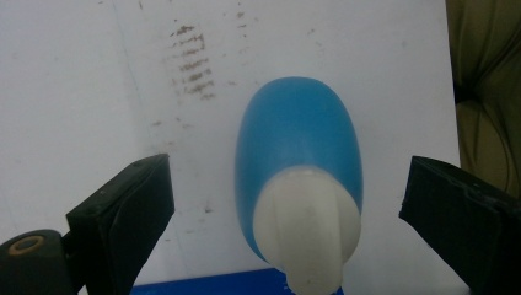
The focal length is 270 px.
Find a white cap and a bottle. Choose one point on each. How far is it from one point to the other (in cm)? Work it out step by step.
White cap: pixel (306, 218), depth ~ 7.2 cm
Bottle: pixel (299, 186), depth ~ 7.7 cm
Difference across the image ~ 0.8 cm
Depth difference = 7.7 - 7.2 = 0.5 cm
Distance = sqrt(difference across the image**2 + depth difference**2) = sqrt(0.8**2 + 0.5**2) = 0.9 cm
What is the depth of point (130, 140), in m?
0.27
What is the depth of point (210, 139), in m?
0.27
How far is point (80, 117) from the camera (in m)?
0.27
